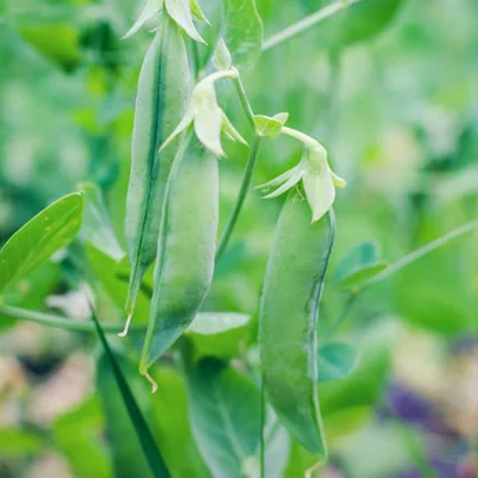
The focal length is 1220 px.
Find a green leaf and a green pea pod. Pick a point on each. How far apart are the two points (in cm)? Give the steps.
Green leaf: at (241, 21), depth ≈ 27.5 cm
Green pea pod: at (147, 144), depth ≈ 25.2 cm
Offset across the image ≈ 3.4 cm
Depth offset = 27.5 − 25.2 = 2.3 cm
Total distance = √(offset across the image² + depth offset²) = √(3.4² + 2.3²) = 4.1 cm
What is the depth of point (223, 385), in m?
0.30
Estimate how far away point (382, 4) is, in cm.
36.6
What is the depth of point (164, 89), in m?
0.25
